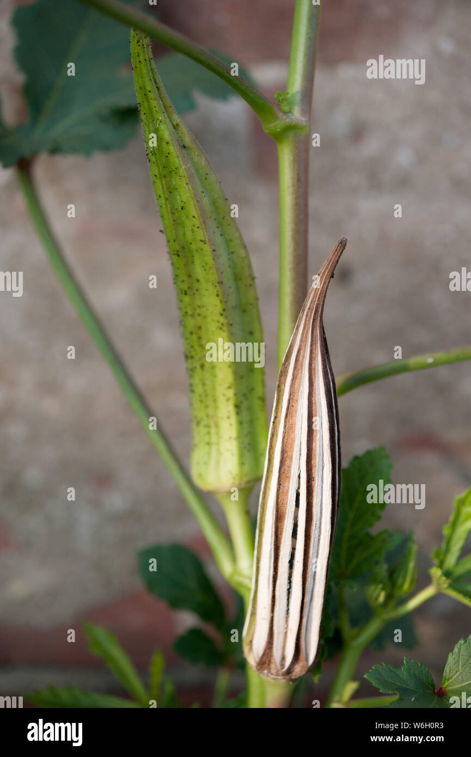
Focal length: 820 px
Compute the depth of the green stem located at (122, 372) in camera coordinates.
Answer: ~11.0 inches
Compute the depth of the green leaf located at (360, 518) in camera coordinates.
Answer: ~9.7 inches
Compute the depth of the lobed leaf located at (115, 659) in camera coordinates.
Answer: ~13.0 inches
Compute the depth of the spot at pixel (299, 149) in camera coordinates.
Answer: ~8.2 inches
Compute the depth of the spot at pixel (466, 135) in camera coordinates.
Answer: ~13.9 inches
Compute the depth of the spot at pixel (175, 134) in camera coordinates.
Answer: ~8.2 inches
